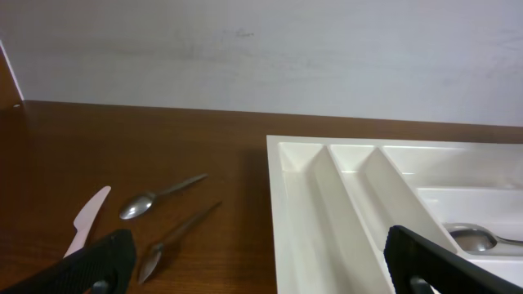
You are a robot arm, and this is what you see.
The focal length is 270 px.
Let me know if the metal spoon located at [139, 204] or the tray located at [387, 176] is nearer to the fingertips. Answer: the metal spoon
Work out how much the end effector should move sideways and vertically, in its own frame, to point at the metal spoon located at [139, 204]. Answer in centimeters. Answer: left: 15.2 cm; down: 13.4 cm
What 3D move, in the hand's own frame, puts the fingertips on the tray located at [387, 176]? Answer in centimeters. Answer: right: 17.7 cm; down: 12.9 cm; forward: 24.6 cm
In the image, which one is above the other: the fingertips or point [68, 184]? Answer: point [68, 184]
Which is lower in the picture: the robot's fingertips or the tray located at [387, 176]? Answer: the robot's fingertips
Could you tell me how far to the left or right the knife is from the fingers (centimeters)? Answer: left: 21.3 cm
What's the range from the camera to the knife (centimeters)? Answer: approximately 31.5 cm
